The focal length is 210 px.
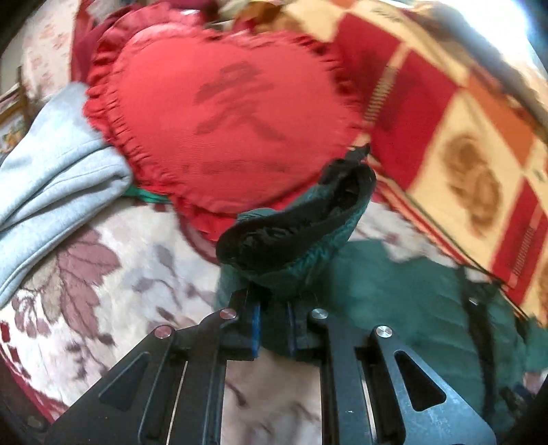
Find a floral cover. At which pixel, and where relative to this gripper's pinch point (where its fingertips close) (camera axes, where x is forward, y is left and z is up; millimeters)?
(120, 274), offset (61, 172, -22)

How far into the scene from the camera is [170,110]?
0.652ft

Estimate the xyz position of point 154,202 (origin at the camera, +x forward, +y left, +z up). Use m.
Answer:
(0.243, 0.151, 0.029)

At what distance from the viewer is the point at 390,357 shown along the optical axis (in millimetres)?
49

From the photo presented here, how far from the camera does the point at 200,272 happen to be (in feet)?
0.872

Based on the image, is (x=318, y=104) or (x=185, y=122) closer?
(x=185, y=122)

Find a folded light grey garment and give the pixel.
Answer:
[51, 171]

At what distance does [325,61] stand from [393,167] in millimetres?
220

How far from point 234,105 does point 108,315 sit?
0.286 m

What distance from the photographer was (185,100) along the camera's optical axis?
20.3 cm

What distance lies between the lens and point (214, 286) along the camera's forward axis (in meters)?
0.265

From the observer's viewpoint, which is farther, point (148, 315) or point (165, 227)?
point (165, 227)

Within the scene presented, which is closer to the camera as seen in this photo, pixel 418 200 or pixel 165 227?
pixel 165 227

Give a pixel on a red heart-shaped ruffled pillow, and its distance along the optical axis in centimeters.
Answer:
(223,120), 22.3 centimeters

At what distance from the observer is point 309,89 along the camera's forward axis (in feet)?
0.867

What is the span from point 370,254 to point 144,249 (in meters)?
0.268

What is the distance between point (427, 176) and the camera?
28.5cm

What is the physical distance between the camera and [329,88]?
286 millimetres

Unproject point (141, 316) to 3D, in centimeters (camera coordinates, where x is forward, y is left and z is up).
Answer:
(19.6, 15.2, -10.7)

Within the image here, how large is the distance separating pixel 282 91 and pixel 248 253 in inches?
10.04
